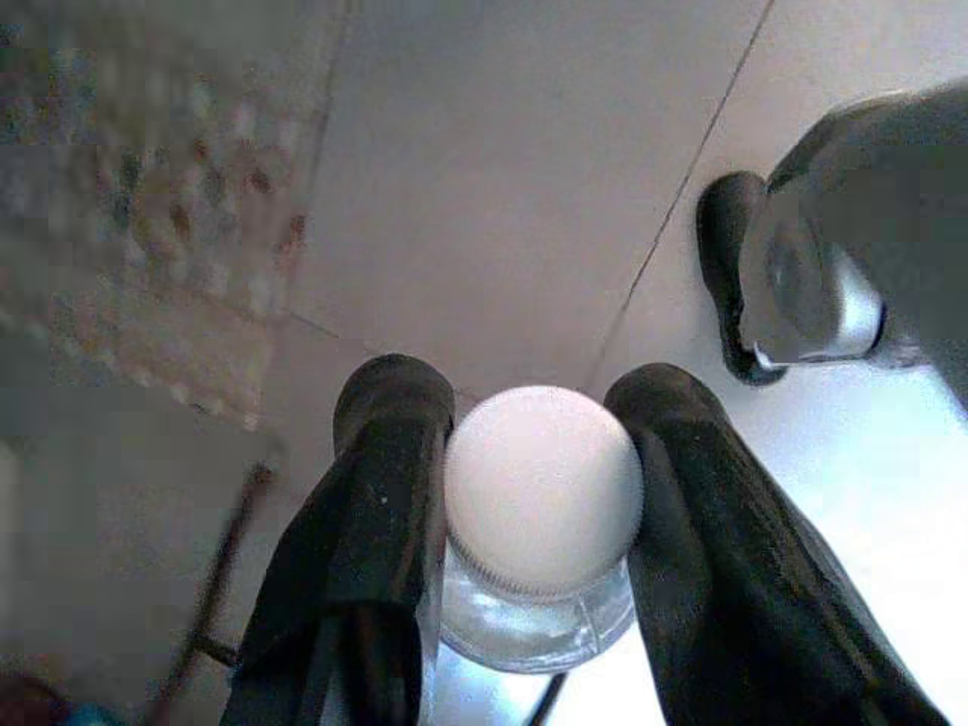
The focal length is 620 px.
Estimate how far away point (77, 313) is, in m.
0.77
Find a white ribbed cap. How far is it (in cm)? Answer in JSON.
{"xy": [542, 472], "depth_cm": 8.3}
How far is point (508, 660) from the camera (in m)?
0.09
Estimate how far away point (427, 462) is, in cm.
7.4
